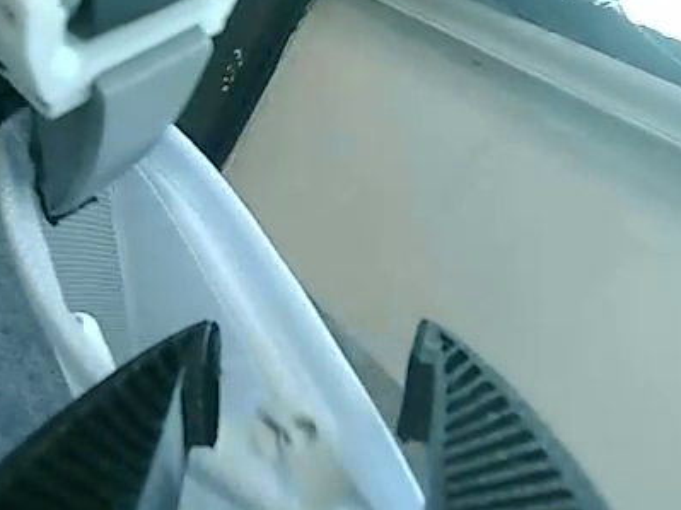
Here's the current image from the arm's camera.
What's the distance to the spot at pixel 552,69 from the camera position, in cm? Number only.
54.0
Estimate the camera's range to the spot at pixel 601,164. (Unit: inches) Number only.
21.0
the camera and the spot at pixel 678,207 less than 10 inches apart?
No.
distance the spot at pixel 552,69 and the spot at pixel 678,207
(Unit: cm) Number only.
12.5
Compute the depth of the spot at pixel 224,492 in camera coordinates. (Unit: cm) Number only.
12.4
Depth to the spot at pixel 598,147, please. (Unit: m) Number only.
0.535
